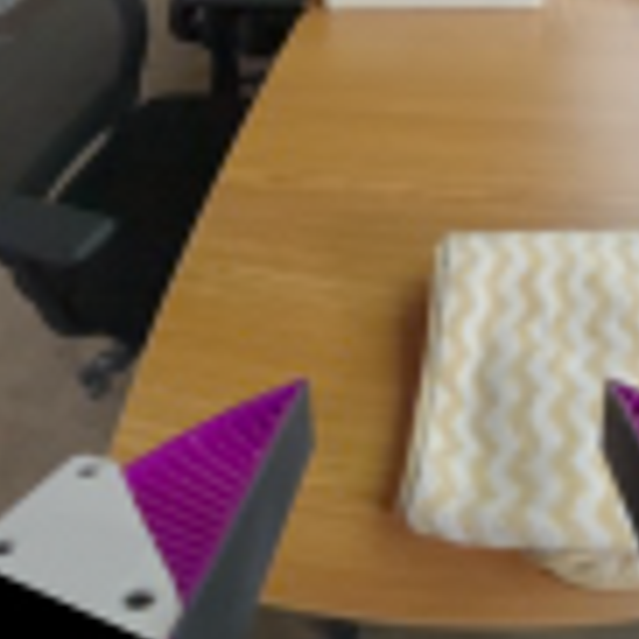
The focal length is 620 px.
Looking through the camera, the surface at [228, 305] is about 336 mm away.
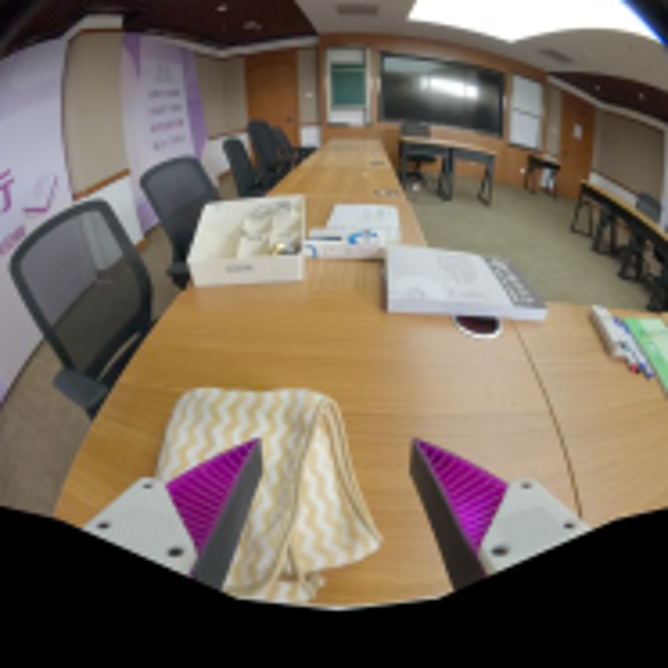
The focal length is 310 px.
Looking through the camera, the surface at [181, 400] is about 276 mm away.
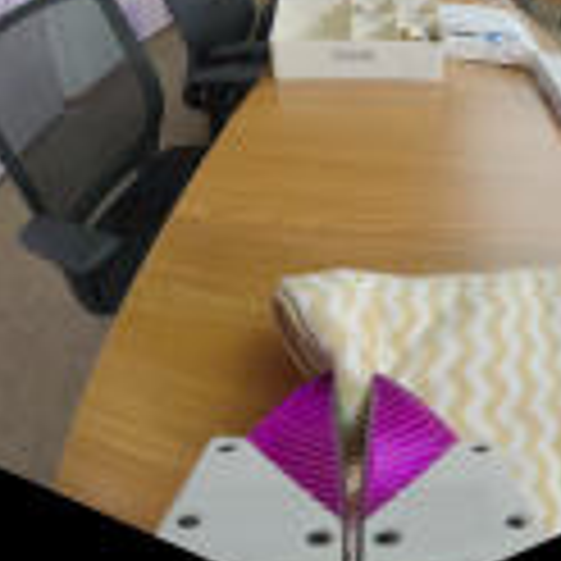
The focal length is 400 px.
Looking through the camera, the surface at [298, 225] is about 297 mm away.
